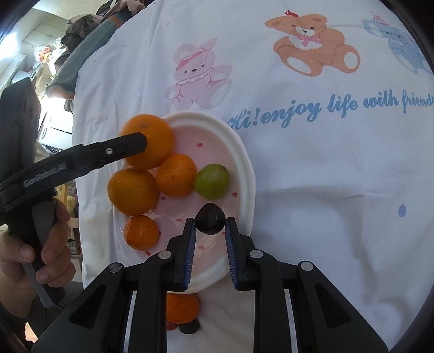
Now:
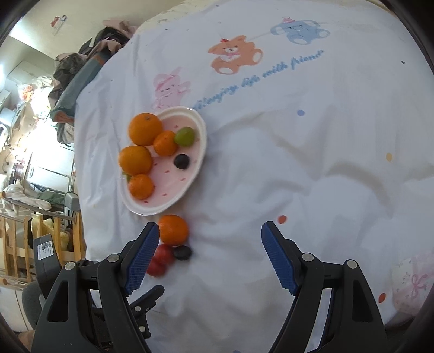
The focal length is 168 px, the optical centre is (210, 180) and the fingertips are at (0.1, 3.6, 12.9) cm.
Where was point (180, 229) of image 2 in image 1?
[187, 312]
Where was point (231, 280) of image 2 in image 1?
out of view
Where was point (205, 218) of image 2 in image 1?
[223, 308]
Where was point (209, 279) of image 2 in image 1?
out of view
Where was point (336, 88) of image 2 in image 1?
out of view
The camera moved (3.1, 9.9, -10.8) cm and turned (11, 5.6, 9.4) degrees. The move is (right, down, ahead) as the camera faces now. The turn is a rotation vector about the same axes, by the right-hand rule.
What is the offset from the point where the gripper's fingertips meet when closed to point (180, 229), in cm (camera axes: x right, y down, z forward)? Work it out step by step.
Match in image 1: (187, 312)
Lens distortion: too large to triangulate
Estimated depth: about 20.7 cm
Right of the camera: about -3.9 cm
Down from the camera: about 6.2 cm
From the fingertips = (right, down, depth) - fingertips = (-3.9, 6.2, 20.7) - (0.1, 3.6, 12.9) = (-4.0, 2.6, 7.8) cm
Between the fingers? no
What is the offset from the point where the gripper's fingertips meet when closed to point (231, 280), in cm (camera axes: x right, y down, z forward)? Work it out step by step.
Match in image 1: out of view, so can't triangulate
Estimated depth: about 16.3 cm
Right of the camera: about 2.3 cm
Down from the camera: about 11.1 cm
From the fingertips = (right, down, depth) - fingertips = (2.3, 11.1, 16.3) - (0.1, 3.6, 12.9) = (2.2, 7.5, 3.4) cm
Between the fingers? no
